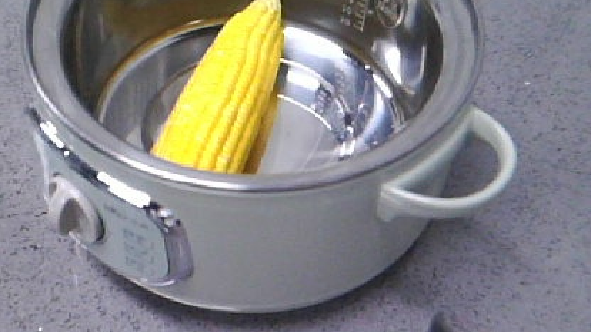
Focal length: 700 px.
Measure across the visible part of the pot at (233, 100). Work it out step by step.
Actual size ≈ 21.5 cm
Endpoints: (37, 125), (476, 71)
Apparent size = √((476 - 37)² + (125 - 71)²) = 442 px
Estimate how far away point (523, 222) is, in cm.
45.3
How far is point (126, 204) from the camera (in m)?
0.321
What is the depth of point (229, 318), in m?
0.412
